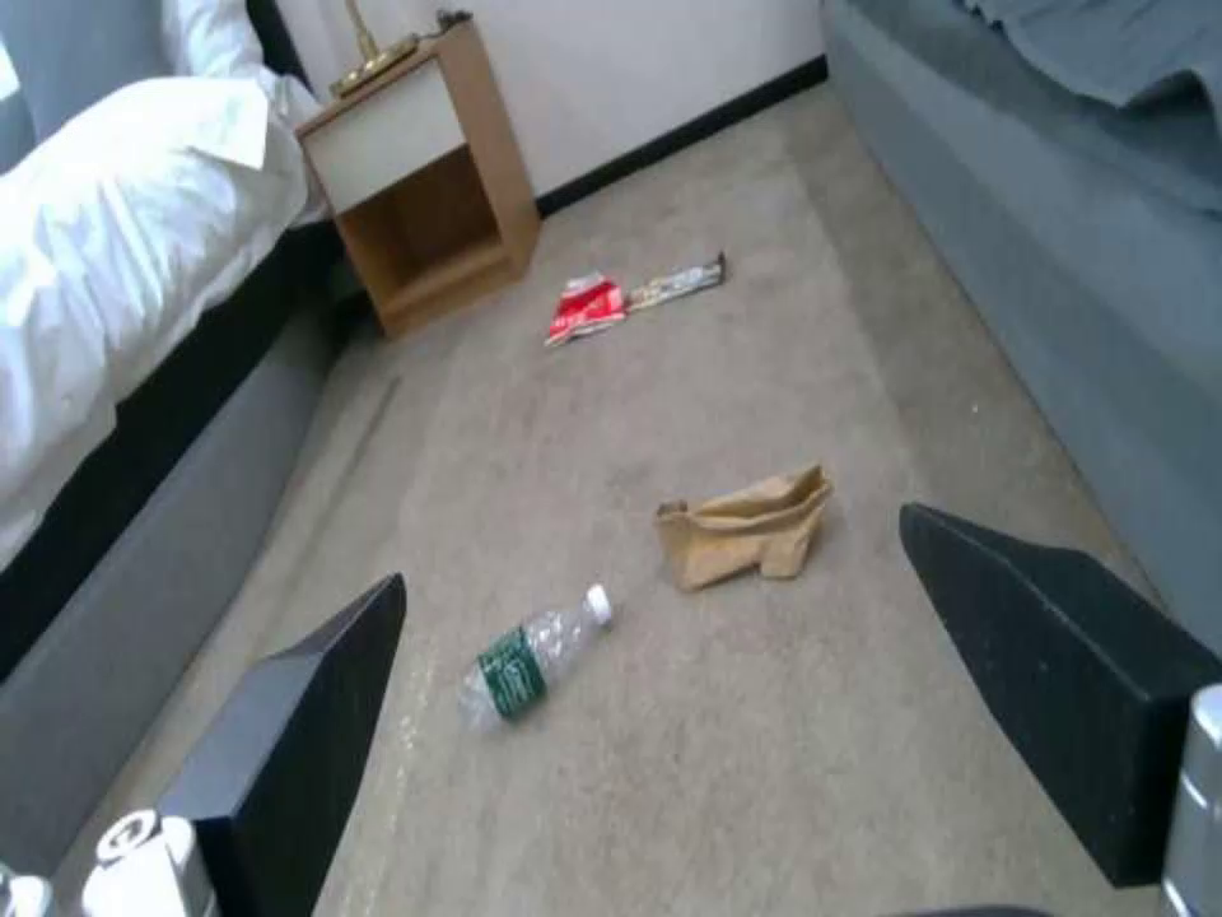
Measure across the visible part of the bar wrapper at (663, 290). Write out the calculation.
Physical size: about 18.9 cm
Endpoints: (628, 304), (726, 266)
Size in the image = sqrt((726 - 628)^2 + (304 - 266)^2) = 105 px
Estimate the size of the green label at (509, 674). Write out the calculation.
Physical size: about 5.4 cm
Endpoints: (486, 684), (537, 664)
Size in the image = sqrt((537 - 486)^2 + (684 - 664)^2) = 55 px
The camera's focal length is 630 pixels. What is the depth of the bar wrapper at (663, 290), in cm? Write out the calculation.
Distance from the camera = focal length * physical size / size in the image = 630 * 18.9 / 105 = 113.4 cm
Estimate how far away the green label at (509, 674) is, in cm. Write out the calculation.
Distance from the camera = focal length * physical size / size in the image = 630 * 5.4 / 55 = 61.9 cm
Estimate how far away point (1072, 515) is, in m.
0.55
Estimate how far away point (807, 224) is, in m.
1.12
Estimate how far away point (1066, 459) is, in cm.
59.2
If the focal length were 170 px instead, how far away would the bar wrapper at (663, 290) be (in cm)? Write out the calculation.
Distance from the camera = focal length * physical size / size in the image = 170 * 18.9 / 105 = 30.6 cm
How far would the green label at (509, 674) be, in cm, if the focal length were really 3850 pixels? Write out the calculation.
Distance from the camera = focal length * physical size / size in the image = 3850 * 5.4 / 55 = 378.0 cm
